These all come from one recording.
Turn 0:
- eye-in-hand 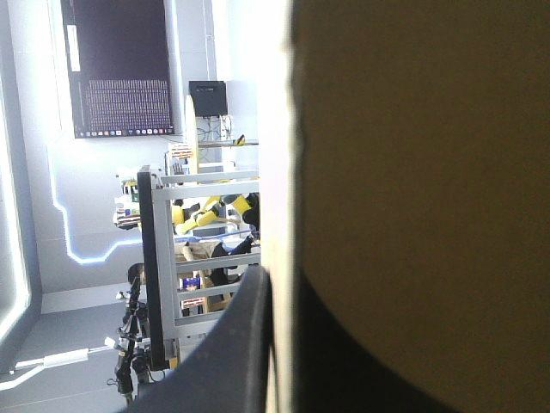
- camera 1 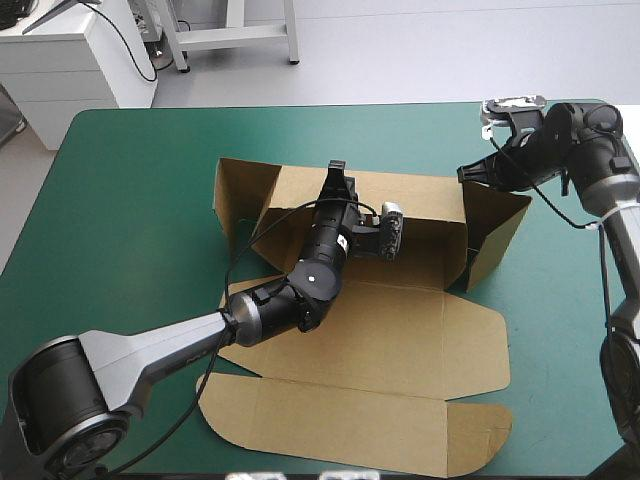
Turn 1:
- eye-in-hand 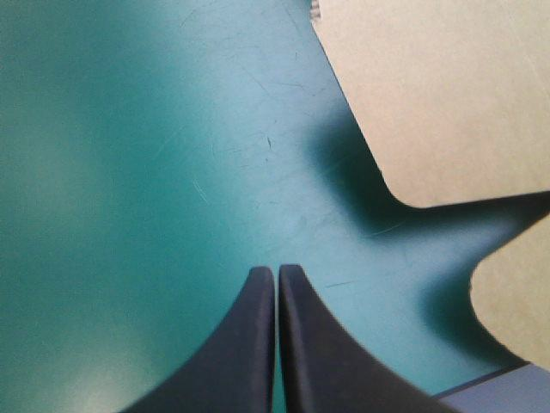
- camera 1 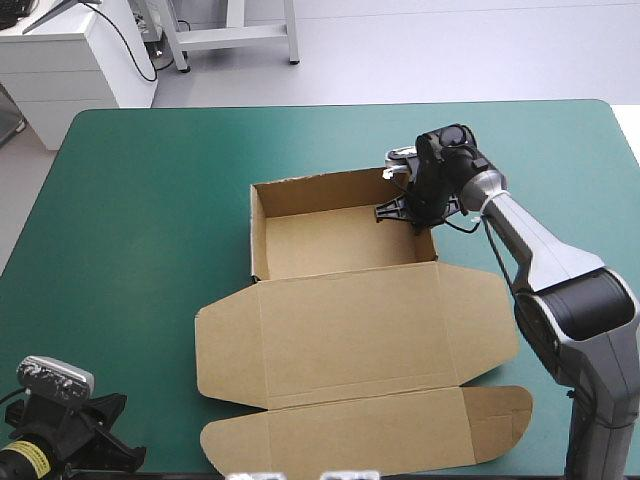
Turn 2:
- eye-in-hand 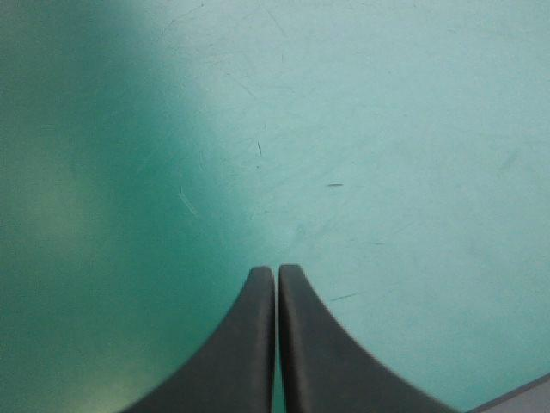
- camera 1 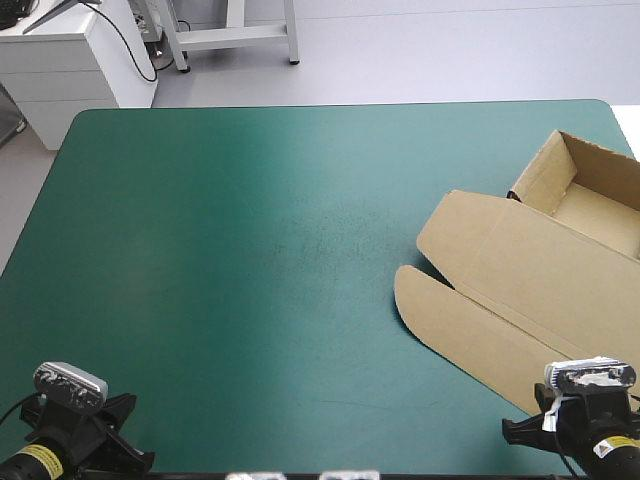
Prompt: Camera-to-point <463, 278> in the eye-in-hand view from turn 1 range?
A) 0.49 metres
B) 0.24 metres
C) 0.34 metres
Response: B

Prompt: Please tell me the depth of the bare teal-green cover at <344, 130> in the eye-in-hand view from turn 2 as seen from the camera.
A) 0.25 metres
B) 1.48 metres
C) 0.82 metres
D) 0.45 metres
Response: A

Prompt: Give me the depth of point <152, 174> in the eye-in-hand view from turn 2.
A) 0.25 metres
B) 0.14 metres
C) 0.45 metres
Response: A

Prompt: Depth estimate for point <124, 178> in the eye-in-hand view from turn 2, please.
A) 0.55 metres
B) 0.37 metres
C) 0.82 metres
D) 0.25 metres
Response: D

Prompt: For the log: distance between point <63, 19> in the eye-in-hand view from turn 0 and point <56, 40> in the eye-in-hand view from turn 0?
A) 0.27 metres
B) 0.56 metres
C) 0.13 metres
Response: A

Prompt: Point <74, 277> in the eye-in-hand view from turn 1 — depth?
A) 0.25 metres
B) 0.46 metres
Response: A

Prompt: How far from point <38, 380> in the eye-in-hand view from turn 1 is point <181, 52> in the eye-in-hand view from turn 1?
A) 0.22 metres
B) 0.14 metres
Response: A

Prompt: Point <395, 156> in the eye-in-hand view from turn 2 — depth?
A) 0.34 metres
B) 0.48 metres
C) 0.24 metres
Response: C

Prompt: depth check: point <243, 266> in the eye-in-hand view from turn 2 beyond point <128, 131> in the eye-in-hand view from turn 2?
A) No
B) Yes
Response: A

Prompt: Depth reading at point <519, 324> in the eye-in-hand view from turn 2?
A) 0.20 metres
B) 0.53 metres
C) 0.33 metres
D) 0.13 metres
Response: A

